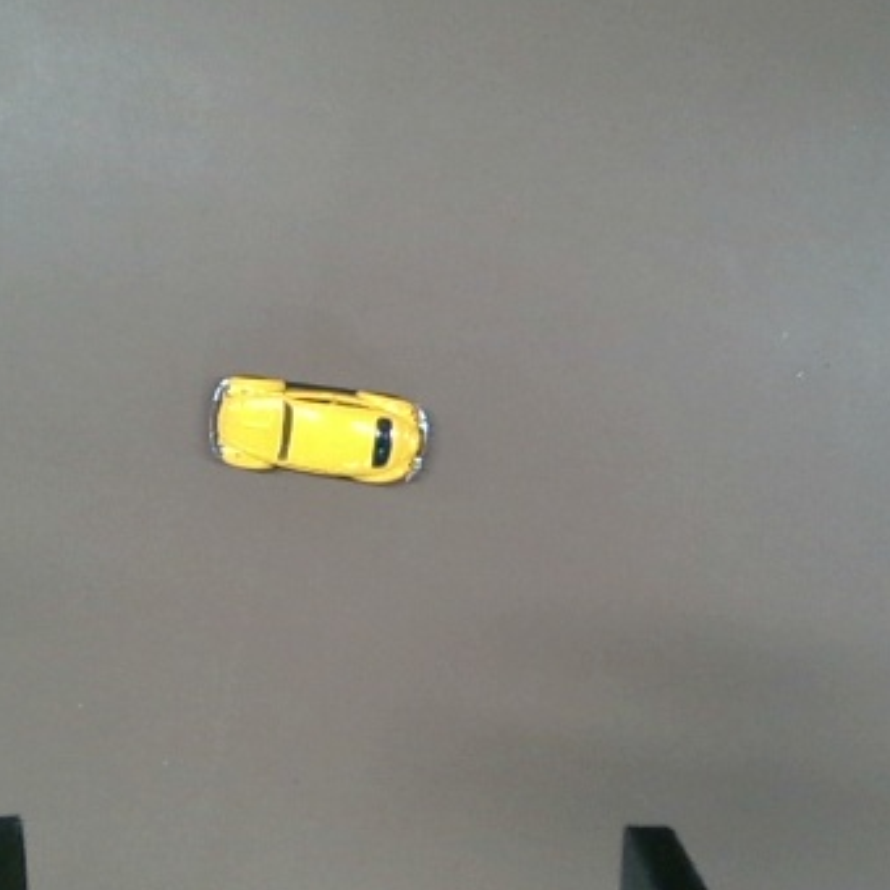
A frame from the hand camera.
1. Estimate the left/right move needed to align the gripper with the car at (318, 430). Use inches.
left: 1.1
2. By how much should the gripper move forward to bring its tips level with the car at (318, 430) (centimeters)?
35.6
